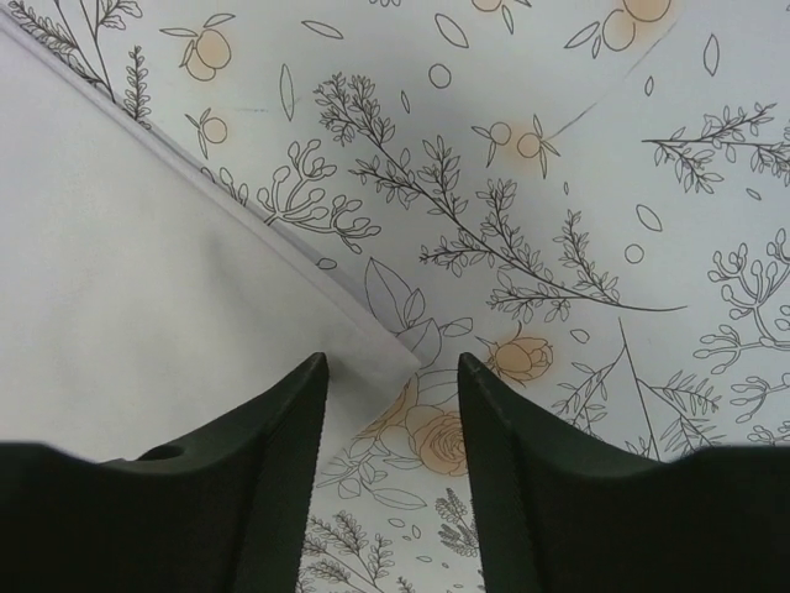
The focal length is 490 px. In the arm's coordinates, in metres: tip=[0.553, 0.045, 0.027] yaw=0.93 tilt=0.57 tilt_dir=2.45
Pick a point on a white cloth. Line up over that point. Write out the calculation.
White cloth: pixel (154, 308)
Where the gripper would land: (390, 351)
Gap right in the picture: about -0.074 m
Gap up in the picture: about 0.016 m
Picture right, in the arm's axes = (cos(yaw), sin(yaw)) = (cos(0.93), sin(0.93)) = (0.598, 0.802)
Picture up, in the arm's axes = (-sin(yaw), cos(yaw)) = (-0.802, 0.598)
Move = gap right * picture right + gap up * picture up = -0.074 * (0.598, 0.802) + 0.016 * (-0.802, 0.598) = (-0.057, -0.050) m
Target = tip + move = (0.553, 0.045) + (-0.057, -0.050) = (0.496, -0.005) m
Length of the move = sqrt((-0.057)^2 + (-0.050)^2) = 0.076 m
Already lined up (within 0.02 m)? 0.076 >= 0.02, so no
